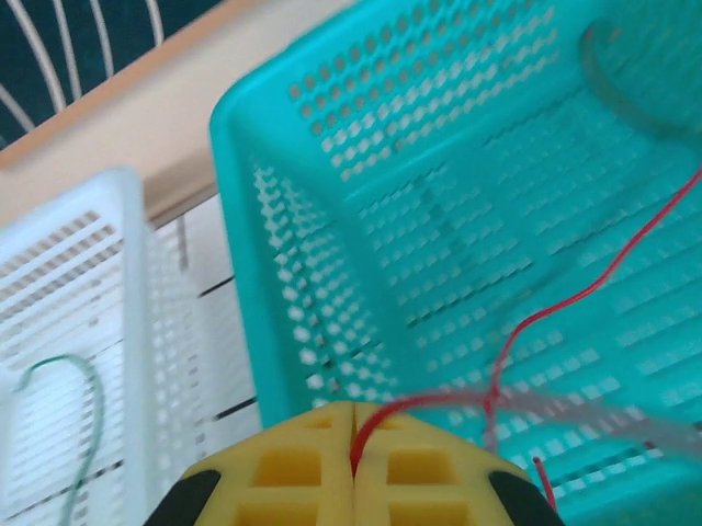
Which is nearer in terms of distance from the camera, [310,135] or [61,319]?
[310,135]

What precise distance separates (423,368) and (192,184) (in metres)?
0.294

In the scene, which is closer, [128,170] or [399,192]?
[128,170]

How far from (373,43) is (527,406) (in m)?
0.216

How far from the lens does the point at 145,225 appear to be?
24.7 cm

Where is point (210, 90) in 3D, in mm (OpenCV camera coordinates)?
(-114, -144, 355)

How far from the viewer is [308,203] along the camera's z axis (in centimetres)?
27.8

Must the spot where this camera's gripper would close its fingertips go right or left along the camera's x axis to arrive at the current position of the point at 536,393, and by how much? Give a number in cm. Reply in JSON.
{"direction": "right", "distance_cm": 9.0}

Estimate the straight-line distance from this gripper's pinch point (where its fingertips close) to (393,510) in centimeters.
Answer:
3.8

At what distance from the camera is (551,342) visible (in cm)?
21.9

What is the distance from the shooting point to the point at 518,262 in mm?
245

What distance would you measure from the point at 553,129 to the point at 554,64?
4.6 cm

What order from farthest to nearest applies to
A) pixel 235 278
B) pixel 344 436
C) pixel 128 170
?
pixel 128 170
pixel 235 278
pixel 344 436

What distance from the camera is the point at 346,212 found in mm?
308

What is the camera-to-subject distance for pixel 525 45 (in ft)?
0.895

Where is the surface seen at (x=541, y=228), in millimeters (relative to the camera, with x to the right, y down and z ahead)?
(111, -21, 249)

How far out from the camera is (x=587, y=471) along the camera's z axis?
0.188m

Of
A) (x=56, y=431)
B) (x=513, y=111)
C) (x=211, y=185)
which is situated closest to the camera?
(x=513, y=111)

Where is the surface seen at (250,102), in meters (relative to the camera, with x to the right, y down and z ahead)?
(-0.058, -0.096, 0.254)

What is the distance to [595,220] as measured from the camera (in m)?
0.238

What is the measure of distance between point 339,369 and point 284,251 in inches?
2.49

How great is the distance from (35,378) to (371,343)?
30.9 cm

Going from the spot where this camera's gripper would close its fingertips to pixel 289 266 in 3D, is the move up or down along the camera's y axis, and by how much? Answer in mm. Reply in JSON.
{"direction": "up", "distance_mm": 34}

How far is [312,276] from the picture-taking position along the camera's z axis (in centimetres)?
22.0

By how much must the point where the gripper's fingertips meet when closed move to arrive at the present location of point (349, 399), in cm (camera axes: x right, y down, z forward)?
(-0.1, 2.1, 8.6)

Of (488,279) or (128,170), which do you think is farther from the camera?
(128,170)

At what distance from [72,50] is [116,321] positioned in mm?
203
